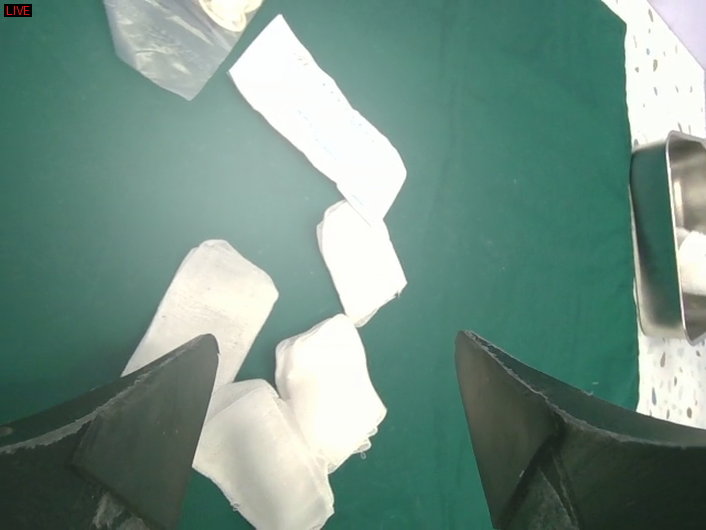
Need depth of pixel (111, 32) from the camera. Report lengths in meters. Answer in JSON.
{"estimate_m": 0.180}
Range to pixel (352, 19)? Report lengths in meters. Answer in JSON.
{"estimate_m": 0.258}
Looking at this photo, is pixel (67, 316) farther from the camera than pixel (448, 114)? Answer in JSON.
{"estimate": false}
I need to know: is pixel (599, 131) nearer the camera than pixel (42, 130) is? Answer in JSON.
{"estimate": false}
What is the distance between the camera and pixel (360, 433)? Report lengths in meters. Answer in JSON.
{"estimate_m": 0.233}
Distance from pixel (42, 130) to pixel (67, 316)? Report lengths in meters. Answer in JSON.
{"estimate_m": 0.072}
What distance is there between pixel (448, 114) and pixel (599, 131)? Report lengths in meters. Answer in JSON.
{"estimate_m": 0.236}
